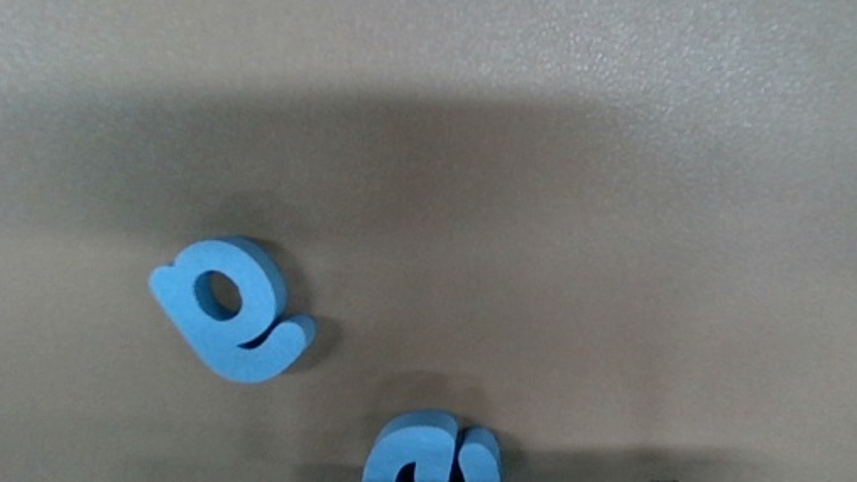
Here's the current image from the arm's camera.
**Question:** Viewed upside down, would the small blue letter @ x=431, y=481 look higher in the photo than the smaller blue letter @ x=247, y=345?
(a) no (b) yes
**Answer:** (b) yes

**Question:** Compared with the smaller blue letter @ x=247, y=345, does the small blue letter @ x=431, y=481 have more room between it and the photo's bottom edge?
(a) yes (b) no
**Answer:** (b) no

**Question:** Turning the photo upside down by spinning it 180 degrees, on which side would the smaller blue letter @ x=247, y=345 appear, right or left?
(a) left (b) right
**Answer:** (b) right

